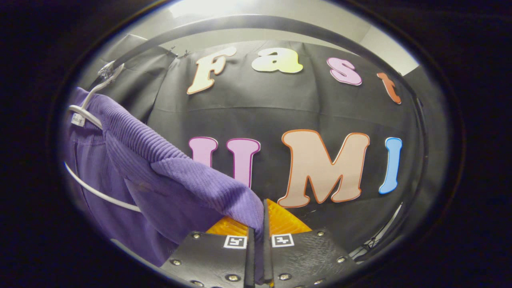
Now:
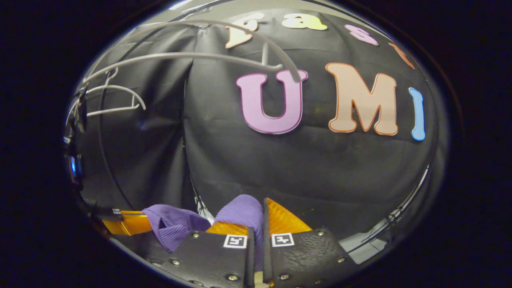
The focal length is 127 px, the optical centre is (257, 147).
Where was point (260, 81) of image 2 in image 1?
[210, 148]
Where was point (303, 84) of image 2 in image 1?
[254, 157]
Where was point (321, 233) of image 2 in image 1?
on the gripper
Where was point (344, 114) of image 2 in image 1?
[295, 192]
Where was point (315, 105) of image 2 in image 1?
[266, 180]
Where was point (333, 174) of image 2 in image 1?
hidden
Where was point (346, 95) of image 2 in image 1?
[301, 171]
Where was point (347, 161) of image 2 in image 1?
hidden
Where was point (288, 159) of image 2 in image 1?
hidden
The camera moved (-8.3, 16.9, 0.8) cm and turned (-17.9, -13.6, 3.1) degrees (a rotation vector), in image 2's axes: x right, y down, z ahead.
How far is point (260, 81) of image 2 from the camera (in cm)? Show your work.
In image 1: (210, 148)
Lens distortion: too large to triangulate
Depth ≈ 46.7 cm
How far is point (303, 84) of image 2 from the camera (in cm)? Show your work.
In image 1: (254, 157)
Lens distortion: too large to triangulate
Depth ≈ 40.1 cm
